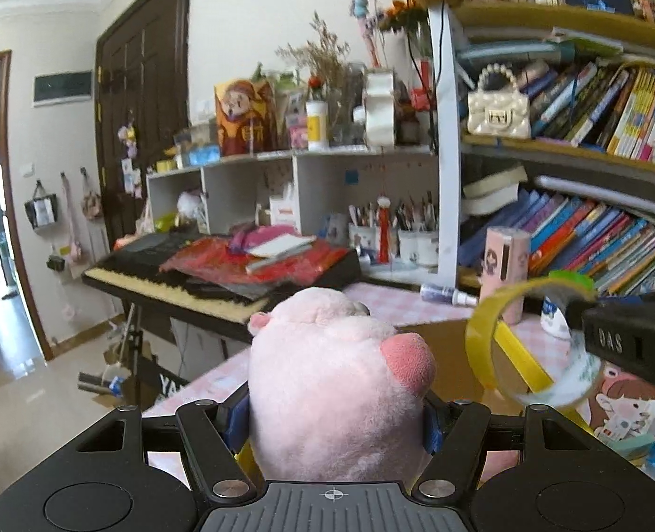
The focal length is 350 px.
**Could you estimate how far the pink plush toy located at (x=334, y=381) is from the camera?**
9.5 centimetres

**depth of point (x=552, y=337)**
50.0 centimetres

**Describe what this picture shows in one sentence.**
A black gripper holds a fluffy pink plush toy in a cluttered room with a keyboard on a stand, a checked tabletop, and shelves full of books.

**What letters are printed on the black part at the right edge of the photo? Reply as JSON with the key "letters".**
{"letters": "DAS"}

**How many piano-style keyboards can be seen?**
Just one

